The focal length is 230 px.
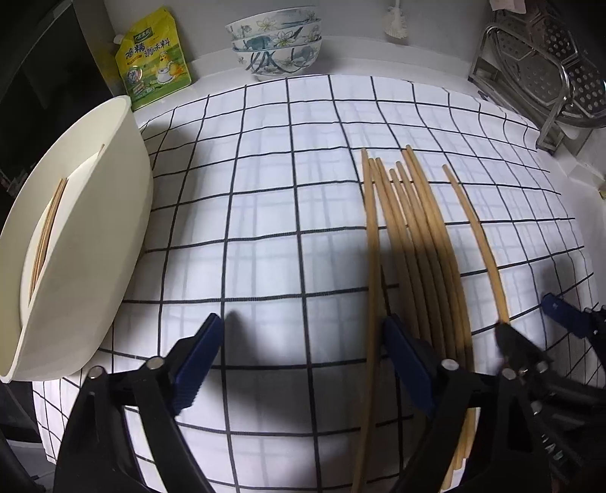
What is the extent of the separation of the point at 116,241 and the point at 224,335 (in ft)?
0.28

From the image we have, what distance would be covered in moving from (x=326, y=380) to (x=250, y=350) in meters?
0.04

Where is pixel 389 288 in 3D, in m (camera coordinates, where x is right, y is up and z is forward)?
(0.050, -0.019, 0.126)

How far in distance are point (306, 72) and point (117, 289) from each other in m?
0.33

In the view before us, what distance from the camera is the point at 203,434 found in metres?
0.09

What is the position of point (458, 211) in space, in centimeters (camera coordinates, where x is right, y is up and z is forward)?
(11.8, 3.3, 14.6)

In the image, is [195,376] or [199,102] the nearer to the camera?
[195,376]

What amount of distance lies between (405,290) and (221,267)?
11.0 centimetres

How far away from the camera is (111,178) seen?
91mm

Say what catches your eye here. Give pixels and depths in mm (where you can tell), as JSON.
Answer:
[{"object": "metal dish rack", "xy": [541, 72]}, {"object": "yellow-green seasoning bag", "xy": [153, 61]}, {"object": "cream tray", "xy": [94, 242]}, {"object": "checked cloth", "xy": [264, 197], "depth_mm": 157}]

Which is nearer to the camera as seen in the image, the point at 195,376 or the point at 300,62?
the point at 195,376

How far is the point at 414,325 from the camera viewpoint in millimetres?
113

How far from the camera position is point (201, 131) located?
0.20 m

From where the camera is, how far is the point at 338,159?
0.555 feet

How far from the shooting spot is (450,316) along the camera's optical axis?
11.4 centimetres

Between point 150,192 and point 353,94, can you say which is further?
point 353,94

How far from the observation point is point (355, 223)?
14.4 cm

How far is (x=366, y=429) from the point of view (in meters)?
0.09
